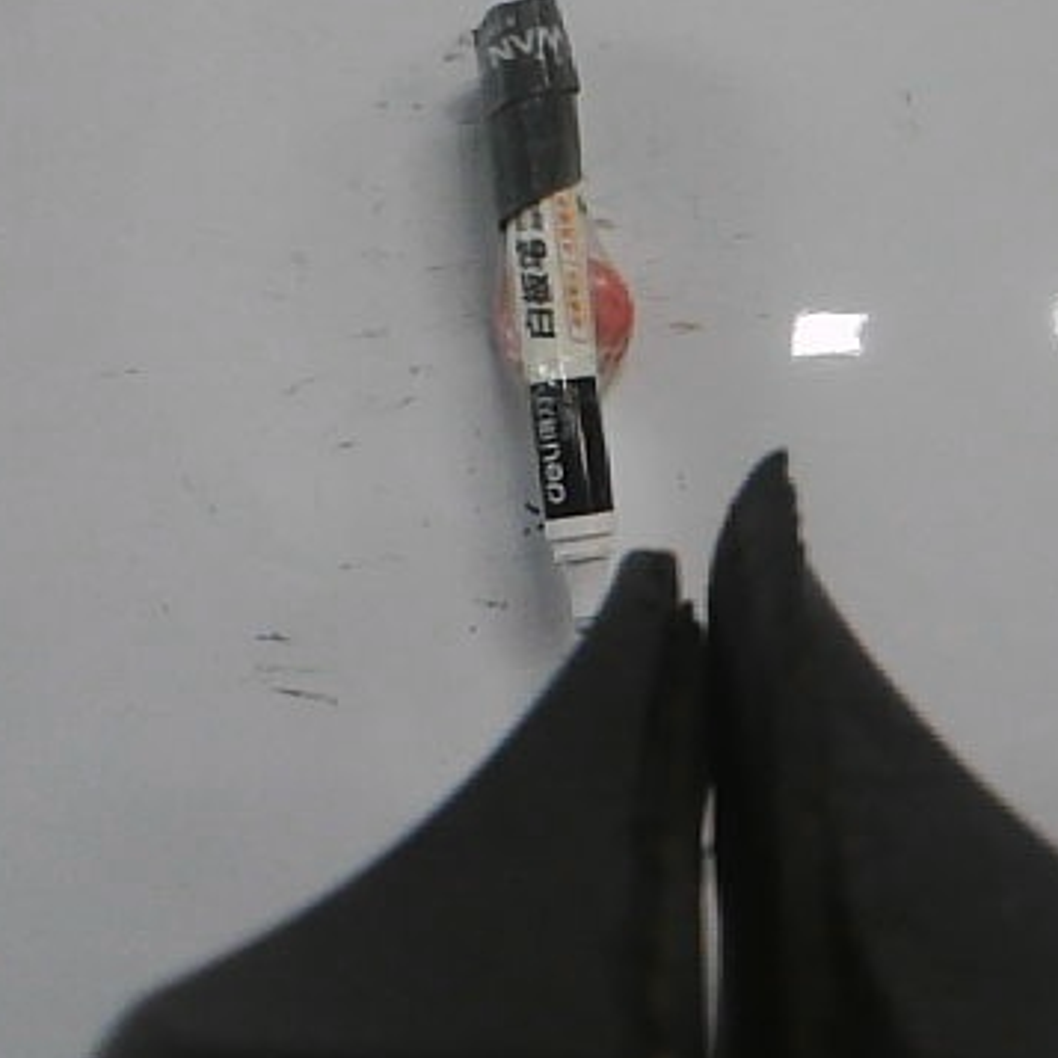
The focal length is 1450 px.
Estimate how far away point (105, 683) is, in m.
0.320
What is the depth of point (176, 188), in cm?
32.9
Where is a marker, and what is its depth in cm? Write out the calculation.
Pixel: (529, 81)
Opposite edges: (509, 312), (592, 302)
Size in pixels = sqrt((592 - 509)^2 + (312 - 302)^2) = 84 px
Physical size ≈ 1.8 cm
Depth = focal length * physical size / size in pixels = 1450 * 1.8 / 84 = 31.1 cm
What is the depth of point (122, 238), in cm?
32.8
